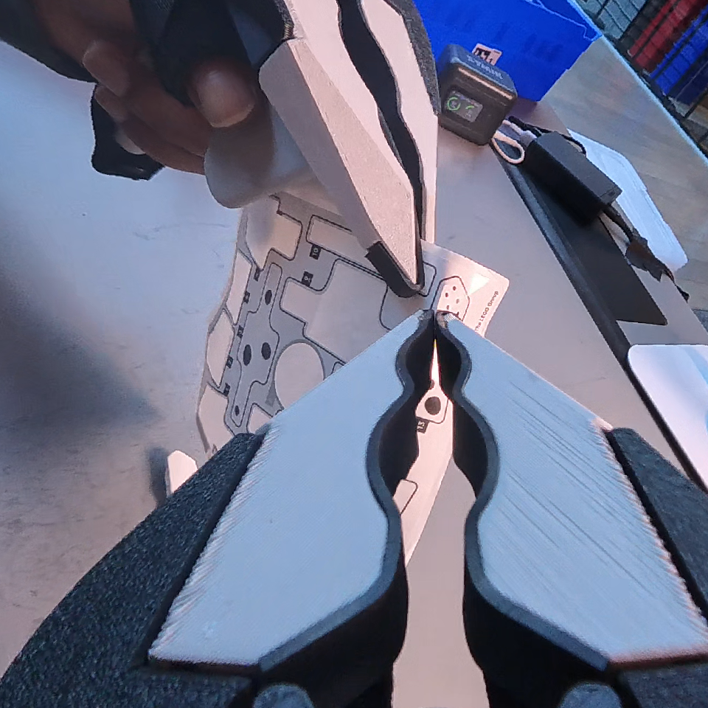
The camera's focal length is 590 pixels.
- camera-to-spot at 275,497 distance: 86mm
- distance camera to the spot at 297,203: 185mm
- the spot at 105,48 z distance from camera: 215mm
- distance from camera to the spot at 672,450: 407mm
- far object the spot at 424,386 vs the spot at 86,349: the spot at 86,349
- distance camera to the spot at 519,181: 578mm
